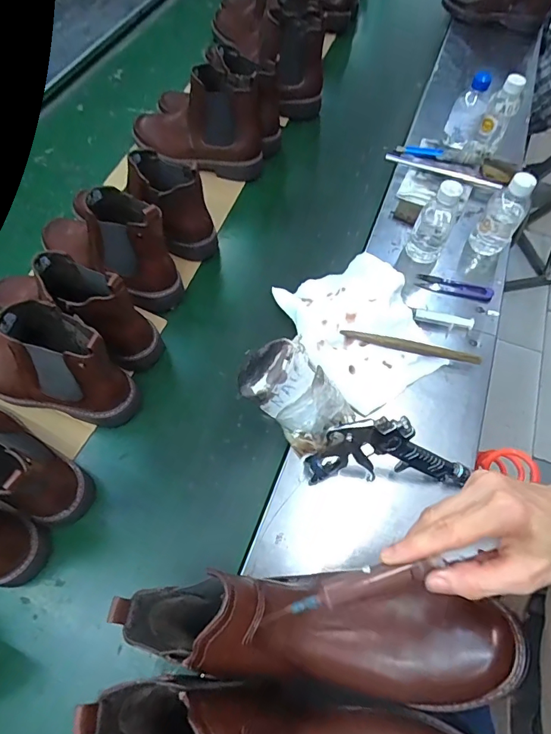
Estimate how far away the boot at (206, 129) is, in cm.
81.2
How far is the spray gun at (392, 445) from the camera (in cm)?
50.8
